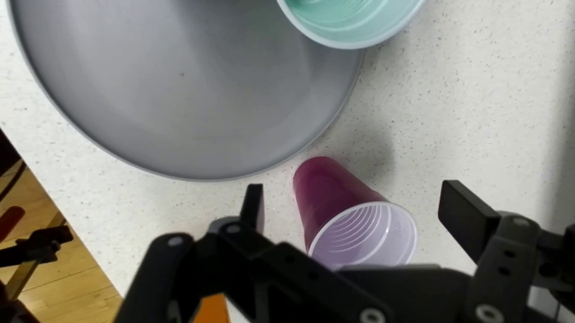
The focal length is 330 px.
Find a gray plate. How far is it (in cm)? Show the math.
Location: (201, 121)
Opposite edges: (43, 90), (351, 90)
Size in the image = 351 − 43 = 308 px
True size ≈ 25.5 cm
Depth = focal length × true size ÷ size in the image = 330 × 25.5 ÷ 308 = 27.3 cm
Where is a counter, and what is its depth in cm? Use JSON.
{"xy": [453, 111], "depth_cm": 36.2}
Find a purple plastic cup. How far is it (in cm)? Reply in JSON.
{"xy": [347, 211], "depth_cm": 23.1}
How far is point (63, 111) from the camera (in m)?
0.254
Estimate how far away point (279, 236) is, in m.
0.377
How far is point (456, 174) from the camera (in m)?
0.403
